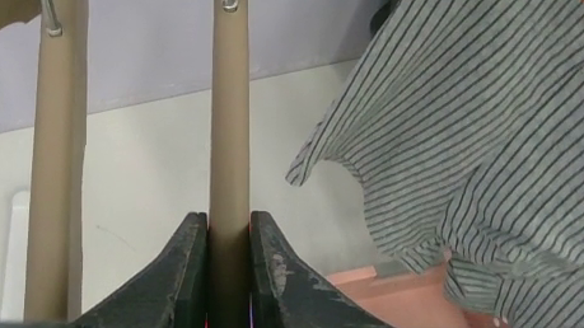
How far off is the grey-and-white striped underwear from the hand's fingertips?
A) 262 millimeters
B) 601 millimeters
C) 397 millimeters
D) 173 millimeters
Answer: A
